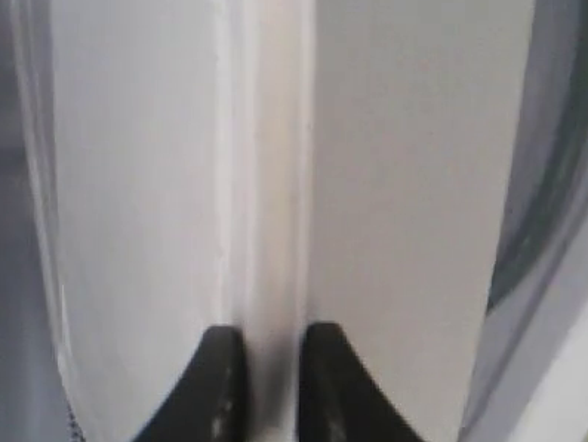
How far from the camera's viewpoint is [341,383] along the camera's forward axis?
97 millimetres

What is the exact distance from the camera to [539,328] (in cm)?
20.5

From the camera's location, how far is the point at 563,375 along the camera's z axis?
0.715 ft

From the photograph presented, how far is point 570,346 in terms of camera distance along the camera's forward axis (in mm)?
207

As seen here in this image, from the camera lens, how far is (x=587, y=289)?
19.1 centimetres

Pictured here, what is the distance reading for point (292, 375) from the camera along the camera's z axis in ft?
0.39

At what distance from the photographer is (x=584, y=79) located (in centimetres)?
17.1

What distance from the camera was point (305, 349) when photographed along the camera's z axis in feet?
0.36

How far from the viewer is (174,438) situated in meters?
0.08
